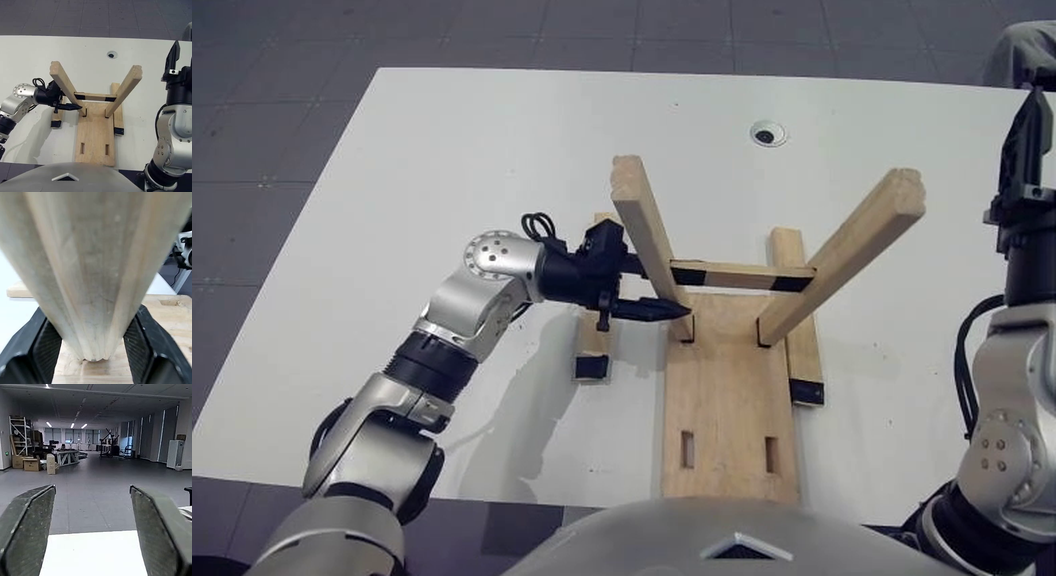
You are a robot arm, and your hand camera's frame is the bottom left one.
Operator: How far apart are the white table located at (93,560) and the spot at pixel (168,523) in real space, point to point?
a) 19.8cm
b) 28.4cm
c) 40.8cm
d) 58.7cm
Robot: c
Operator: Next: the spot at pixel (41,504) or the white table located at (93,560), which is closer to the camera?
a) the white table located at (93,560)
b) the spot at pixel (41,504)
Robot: b
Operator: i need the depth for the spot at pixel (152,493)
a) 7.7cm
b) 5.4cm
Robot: a
